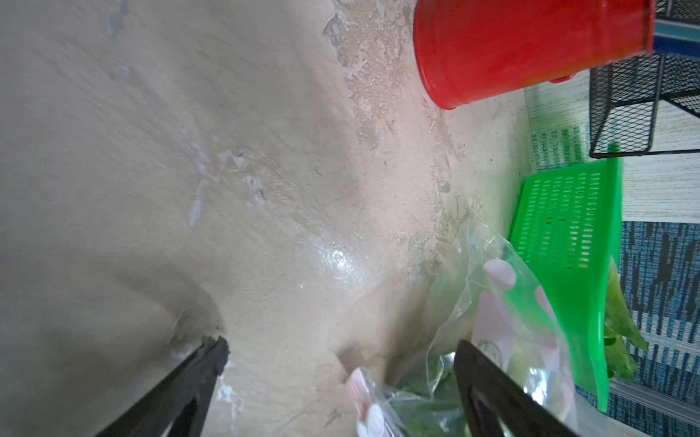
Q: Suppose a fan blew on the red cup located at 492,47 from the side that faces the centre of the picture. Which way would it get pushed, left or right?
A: right
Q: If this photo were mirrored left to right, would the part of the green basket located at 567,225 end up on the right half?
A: no
